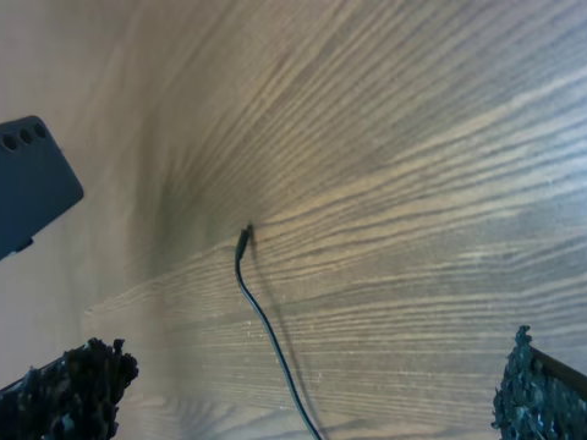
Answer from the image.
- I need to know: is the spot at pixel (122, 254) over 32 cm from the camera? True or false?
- true
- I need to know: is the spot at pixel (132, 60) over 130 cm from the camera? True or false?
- false
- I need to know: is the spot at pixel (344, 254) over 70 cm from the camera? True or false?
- false
